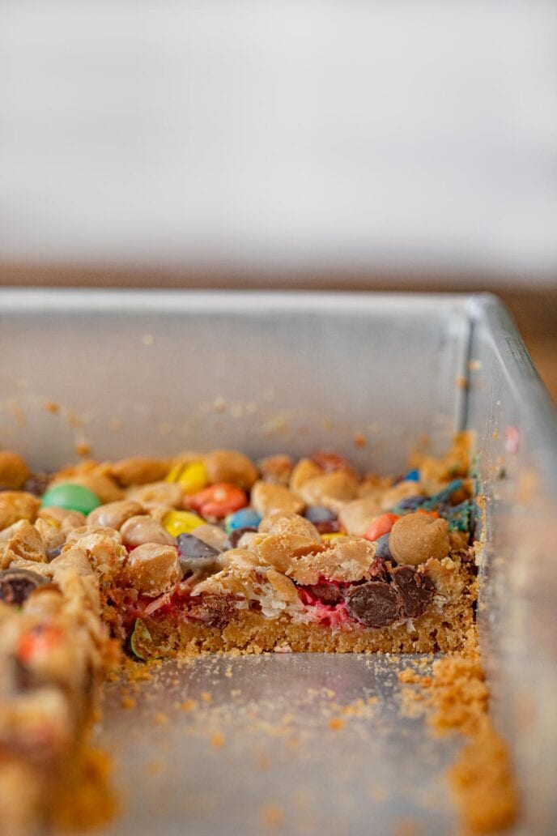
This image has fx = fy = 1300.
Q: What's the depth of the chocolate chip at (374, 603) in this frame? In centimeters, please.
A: 25.7 cm
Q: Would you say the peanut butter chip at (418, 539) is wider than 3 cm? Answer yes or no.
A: No
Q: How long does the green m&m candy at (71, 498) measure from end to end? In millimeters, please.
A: 13 mm
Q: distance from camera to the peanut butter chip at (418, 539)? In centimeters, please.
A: 25.8 cm
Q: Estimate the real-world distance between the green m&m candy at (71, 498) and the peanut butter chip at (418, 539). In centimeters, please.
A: 8.1 cm
